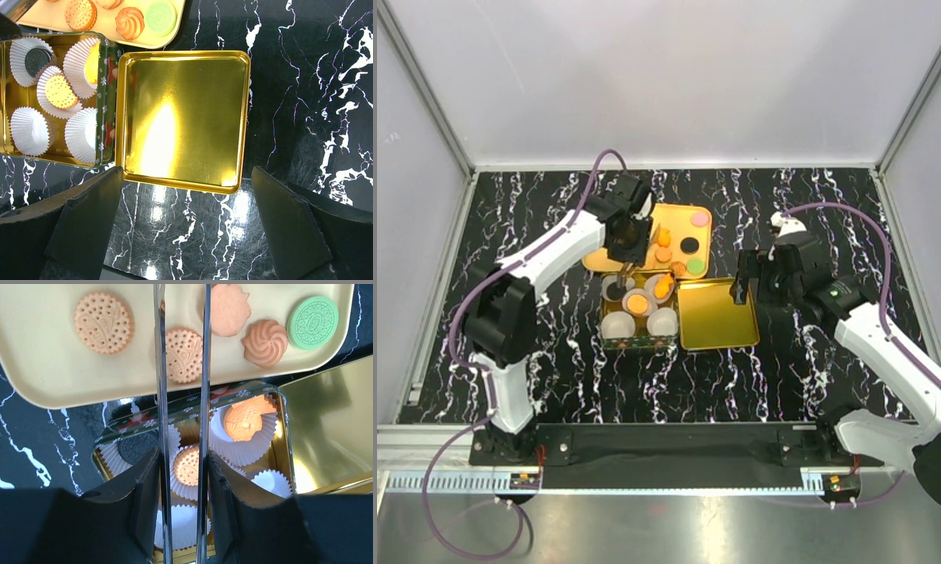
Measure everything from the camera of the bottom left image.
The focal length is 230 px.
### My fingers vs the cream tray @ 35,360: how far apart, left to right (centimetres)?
13.7 cm left

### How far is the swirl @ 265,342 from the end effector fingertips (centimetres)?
Roughly 12.8 cm

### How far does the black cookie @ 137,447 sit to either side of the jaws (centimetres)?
4.9 cm left

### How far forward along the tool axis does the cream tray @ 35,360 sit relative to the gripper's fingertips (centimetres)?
Roughly 9.5 cm

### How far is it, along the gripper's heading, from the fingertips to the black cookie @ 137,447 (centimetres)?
Roughly 5.0 cm

